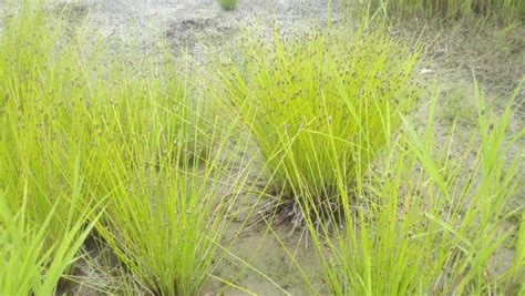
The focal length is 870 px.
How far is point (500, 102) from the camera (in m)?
2.504
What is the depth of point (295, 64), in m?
1.982
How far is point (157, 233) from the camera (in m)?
1.679
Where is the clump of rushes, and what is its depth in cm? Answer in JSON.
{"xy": [319, 105], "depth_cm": 191.3}
